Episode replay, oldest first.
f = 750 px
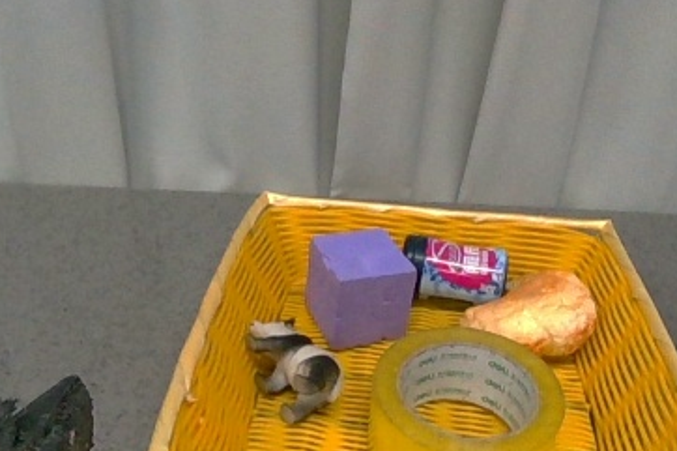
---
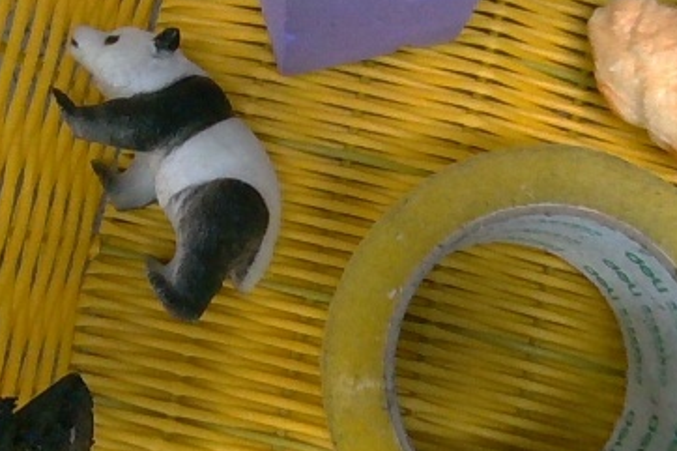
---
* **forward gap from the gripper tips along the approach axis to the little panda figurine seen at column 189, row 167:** 0.100 metres
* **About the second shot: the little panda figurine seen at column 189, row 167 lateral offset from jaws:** 0.046 metres left
